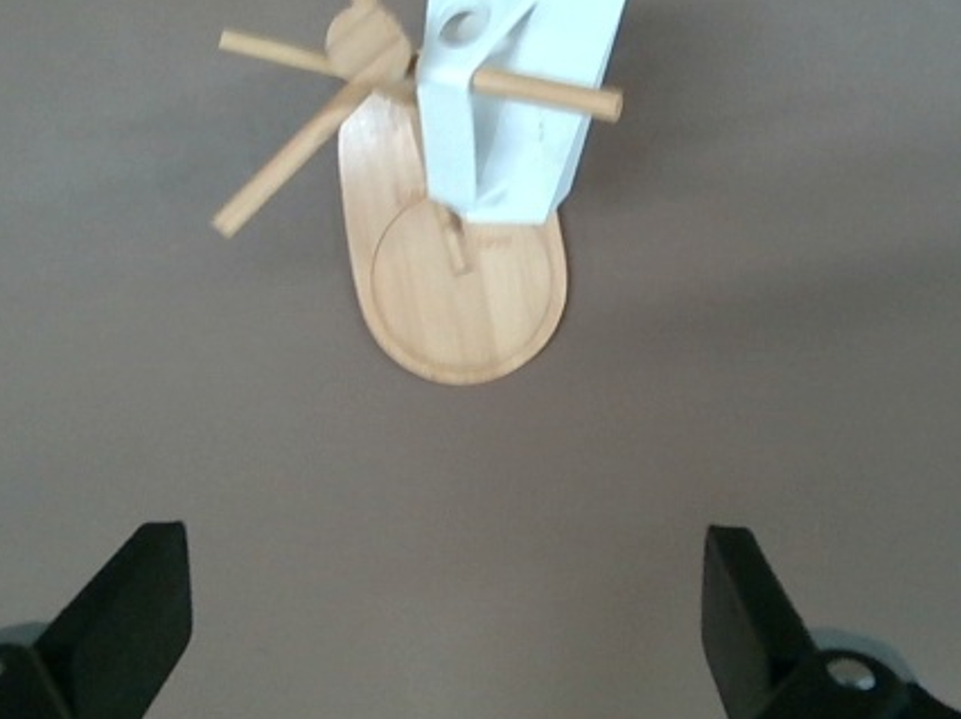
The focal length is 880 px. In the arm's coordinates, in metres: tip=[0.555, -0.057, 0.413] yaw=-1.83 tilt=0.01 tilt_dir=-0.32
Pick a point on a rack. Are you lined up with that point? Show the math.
Rack: pixel (461, 312)
Going straight down, the gripper lands at: (486, 298)
Gap right in the picture ≈ -0.016 m
Gap up in the picture ≈ -0.008 m
Picture right, in the arm's axes = (cos(yaw), sin(yaw)) = (cos(-1.83), sin(-1.83)) = (-0.256, -0.967)
Picture up, in the arm's axes = (-sin(yaw), cos(yaw)) = (0.967, -0.256)
Move = gap right * picture right + gap up * picture up = -0.016 * (-0.256, -0.967) + (-0.008) * (0.967, -0.256) = (-0.004, 0.018) m
Target = tip + move = (0.555, -0.057) + (-0.004, 0.018) = (0.551, -0.039) m
Length of the move = sqrt((-0.004)^2 + 0.018^2) = 0.018 m
Lined up (within 0.02 m)? 0.018 < 0.02, so yes
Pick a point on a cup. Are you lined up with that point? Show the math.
Cup: pixel (556, 25)
Going straight down, the gripper lands at: (486, 298)
Gap right in the picture ≈ 0.032 m
Gap up in the picture ≈ 0.132 m
Picture right, in the arm's axes = (cos(yaw), sin(yaw)) = (cos(-1.83), sin(-1.83)) = (-0.256, -0.967)
Picture up, in the arm's axes = (-sin(yaw), cos(yaw)) = (0.967, -0.256)
Move = gap right * picture right + gap up * picture up = 0.032 * (-0.256, -0.967) + 0.132 * (0.967, -0.256) = (0.119, -0.065) m
Target = tip + move = (0.555, -0.057) + (0.119, -0.065) = (0.674, -0.122) m
Length of the move = sqrt(0.119^2 + (-0.065)^2) = 0.136 m
Lined up (within 0.02 m)? 0.136 >= 0.02, so no
